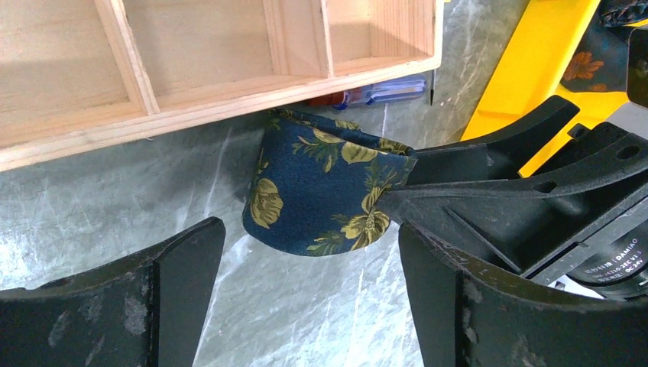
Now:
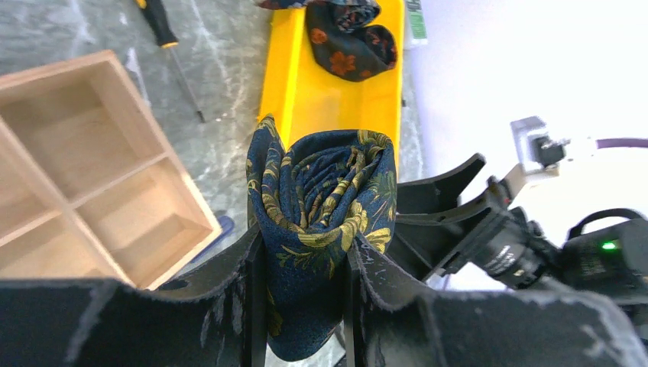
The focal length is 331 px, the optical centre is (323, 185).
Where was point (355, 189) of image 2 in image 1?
moved
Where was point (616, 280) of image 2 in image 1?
out of view
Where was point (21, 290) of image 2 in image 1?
on the gripper
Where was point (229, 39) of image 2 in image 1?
[487, 5]
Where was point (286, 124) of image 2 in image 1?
hidden
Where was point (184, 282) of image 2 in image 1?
on the gripper
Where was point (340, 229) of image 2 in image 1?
moved
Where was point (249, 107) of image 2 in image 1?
[472, 96]
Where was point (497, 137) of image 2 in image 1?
out of view
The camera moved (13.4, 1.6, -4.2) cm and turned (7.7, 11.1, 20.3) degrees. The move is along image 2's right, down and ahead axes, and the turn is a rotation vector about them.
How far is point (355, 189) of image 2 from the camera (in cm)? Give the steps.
Same point in image 1: it moved, so can't triangulate
Depth: about 13.6 cm
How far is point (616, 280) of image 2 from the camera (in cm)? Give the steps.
Same point in image 1: out of view, so can't triangulate
Depth: about 22.7 cm
